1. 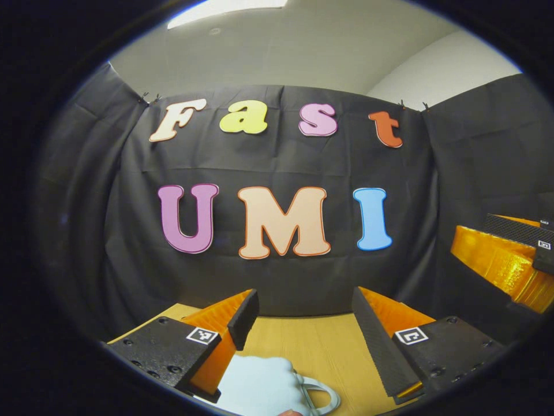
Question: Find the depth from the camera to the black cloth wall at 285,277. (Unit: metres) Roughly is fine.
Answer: 0.62 meters

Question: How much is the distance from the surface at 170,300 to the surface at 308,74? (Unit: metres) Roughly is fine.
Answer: 2.54 meters

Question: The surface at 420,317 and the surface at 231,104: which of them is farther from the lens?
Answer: the surface at 231,104

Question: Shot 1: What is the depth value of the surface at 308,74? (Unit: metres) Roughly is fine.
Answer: 1.57 meters

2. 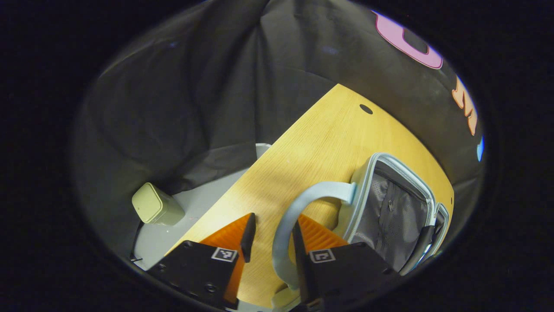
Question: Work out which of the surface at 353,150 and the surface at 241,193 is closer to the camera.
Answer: the surface at 241,193

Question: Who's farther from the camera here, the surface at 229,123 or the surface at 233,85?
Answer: the surface at 229,123

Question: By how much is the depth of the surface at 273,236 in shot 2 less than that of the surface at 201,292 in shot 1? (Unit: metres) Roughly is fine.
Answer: 0.49 meters

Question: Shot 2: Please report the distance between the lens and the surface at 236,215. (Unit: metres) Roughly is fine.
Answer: 0.15 meters

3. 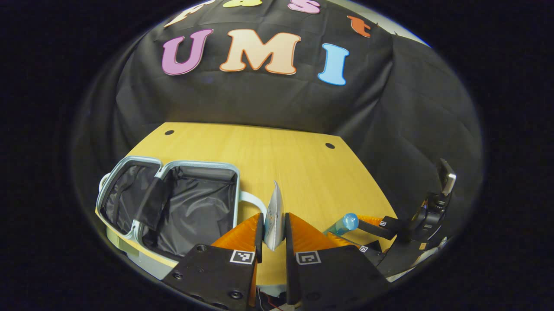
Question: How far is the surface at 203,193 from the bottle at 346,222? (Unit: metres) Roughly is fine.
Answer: 0.34 meters

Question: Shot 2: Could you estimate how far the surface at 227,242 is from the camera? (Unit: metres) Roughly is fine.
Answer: 0.08 meters

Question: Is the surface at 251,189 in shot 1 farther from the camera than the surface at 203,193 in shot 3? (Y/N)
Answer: Y

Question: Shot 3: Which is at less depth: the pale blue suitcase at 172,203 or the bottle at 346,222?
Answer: the bottle

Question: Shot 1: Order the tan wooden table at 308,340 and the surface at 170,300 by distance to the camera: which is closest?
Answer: the tan wooden table at 308,340

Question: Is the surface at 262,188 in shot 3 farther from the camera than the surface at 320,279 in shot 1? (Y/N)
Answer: N

